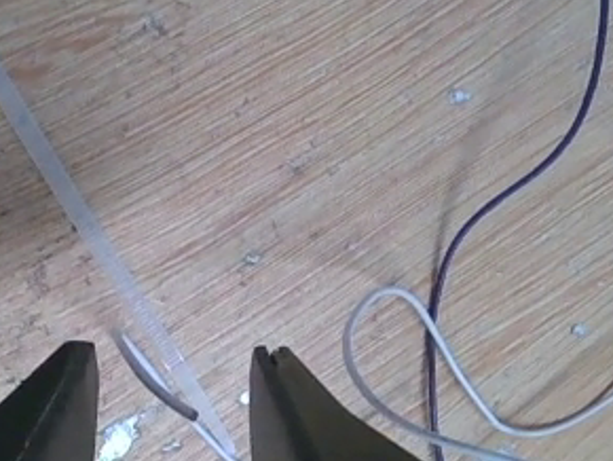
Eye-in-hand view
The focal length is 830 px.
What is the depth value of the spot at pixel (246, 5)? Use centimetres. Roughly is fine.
Its depth is about 19 centimetres.
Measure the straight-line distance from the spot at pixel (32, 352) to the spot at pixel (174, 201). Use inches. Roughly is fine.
About 2 inches, straight-line.
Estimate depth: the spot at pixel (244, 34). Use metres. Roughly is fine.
The camera is 0.19 metres from the spot at pixel (244, 34).
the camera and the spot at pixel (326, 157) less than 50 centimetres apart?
Yep.
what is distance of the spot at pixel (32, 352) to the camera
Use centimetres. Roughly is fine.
I'd say 18 centimetres.
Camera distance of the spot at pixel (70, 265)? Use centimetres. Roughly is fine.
About 18 centimetres.
